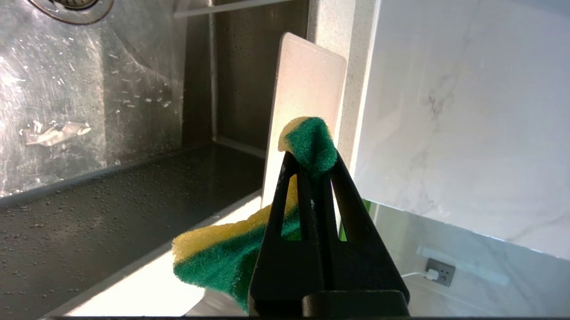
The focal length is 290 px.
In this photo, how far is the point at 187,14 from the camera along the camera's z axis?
51.2 cm

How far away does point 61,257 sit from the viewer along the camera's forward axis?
0.28m

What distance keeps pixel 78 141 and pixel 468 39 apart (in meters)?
0.65

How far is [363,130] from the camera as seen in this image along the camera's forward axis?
655mm

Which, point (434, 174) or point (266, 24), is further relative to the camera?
point (434, 174)

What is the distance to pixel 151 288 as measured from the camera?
1.013ft

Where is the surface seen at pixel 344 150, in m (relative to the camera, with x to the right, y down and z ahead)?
(0.136, -0.030, 0.677)

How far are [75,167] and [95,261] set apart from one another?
185 millimetres

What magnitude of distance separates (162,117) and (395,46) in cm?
45.9

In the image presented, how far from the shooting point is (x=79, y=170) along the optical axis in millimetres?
408

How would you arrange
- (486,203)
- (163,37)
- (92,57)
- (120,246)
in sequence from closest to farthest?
(120,246) < (92,57) < (163,37) < (486,203)

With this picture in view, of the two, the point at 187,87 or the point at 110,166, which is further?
the point at 187,87

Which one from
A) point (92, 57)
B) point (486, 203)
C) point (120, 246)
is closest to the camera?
point (120, 246)

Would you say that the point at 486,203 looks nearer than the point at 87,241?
No

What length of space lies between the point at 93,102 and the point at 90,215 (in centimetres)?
17.1

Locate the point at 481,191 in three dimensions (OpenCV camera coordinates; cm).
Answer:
(38.2, 5.5, 56.8)

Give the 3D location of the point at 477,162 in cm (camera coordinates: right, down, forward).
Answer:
(36.8, -0.3, 56.0)

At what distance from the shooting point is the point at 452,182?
1.938 feet

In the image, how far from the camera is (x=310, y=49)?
0.47 metres

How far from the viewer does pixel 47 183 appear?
14.89 inches

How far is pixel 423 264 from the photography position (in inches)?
40.26

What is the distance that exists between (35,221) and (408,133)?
619 mm

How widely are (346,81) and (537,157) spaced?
372 millimetres
